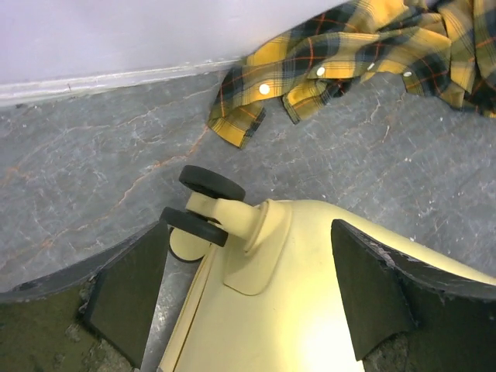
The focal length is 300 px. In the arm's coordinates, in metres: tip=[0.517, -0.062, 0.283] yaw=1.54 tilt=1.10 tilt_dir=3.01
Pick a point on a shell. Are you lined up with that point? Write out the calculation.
Shell: pixel (310, 310)
Where the gripper would land if lowered straight down: (230, 232)
Error right in the picture ≈ 0.043 m
Error up in the picture ≈ -0.048 m
Picture right, in the arm's axes = (cos(yaw), sin(yaw)) = (cos(1.54), sin(1.54)) = (0.031, 1.000)
Picture up, in the arm's axes = (-sin(yaw), cos(yaw)) = (-1.000, 0.031)
Move = error right × picture right + error up × picture up = 0.043 × (0.031, 1.000) + (-0.048) × (-1.000, 0.031) = (0.049, 0.042) m
Goal = tip + move = (0.517, -0.062) + (0.049, 0.042) = (0.566, -0.020) m
Distance to move = √(0.049² + 0.042²) = 0.065 m
Lined up (within 0.02 m)? 0.065 ≥ 0.02, so no
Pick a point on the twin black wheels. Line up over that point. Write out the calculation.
Twin black wheels: pixel (211, 184)
Where the gripper would land if lowered straight down: (230, 232)
Error right in the picture ≈ -0.014 m
Error up in the picture ≈ 0.037 m
Picture right, in the arm's axes = (cos(yaw), sin(yaw)) = (cos(1.54), sin(1.54)) = (0.031, 1.000)
Picture up, in the arm's axes = (-sin(yaw), cos(yaw)) = (-1.000, 0.031)
Move = error right × picture right + error up × picture up = -0.014 × (0.031, 1.000) + 0.037 × (-1.000, 0.031) = (-0.037, -0.013) m
Goal = tip + move = (0.517, -0.062) + (-0.037, -0.013) = (0.480, -0.075) m
Distance to move = √((-0.037)² + (-0.013)²) = 0.039 m
Lined up already (within 0.02 m)? 0.039 ≥ 0.02, so no
